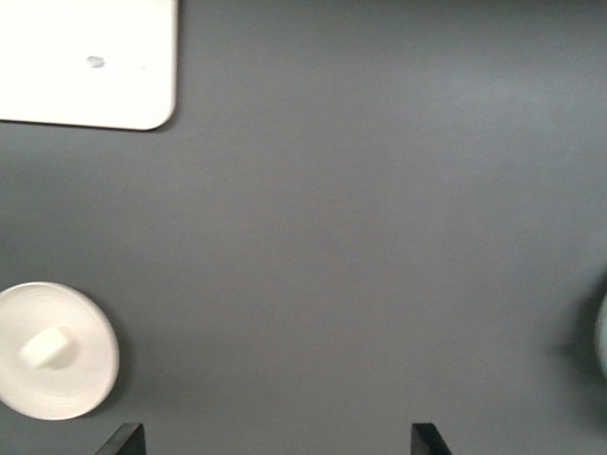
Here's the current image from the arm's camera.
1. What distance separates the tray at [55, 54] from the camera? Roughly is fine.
57 cm
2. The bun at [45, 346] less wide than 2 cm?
no
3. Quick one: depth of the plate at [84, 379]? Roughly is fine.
64 cm
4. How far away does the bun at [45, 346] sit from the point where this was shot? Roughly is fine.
60 cm
